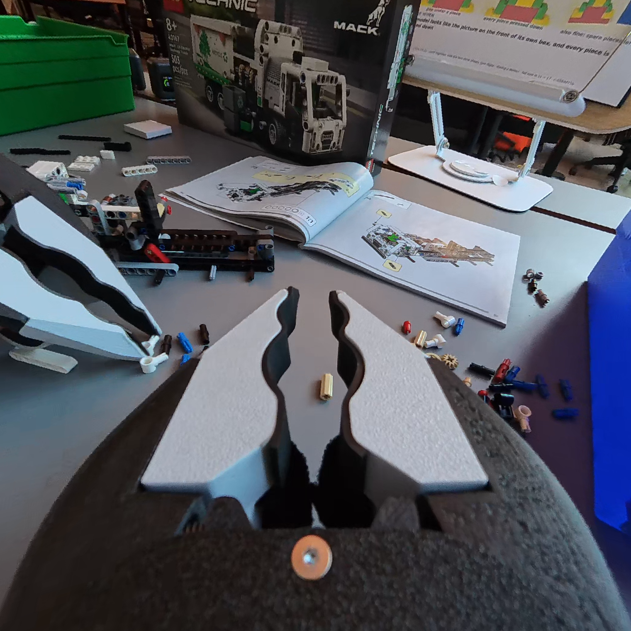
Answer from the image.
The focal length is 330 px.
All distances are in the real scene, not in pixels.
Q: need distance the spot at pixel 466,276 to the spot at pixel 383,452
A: ~0.294 m
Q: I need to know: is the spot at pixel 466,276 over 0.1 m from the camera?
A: yes
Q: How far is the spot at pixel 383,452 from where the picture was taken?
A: ~0.068 m
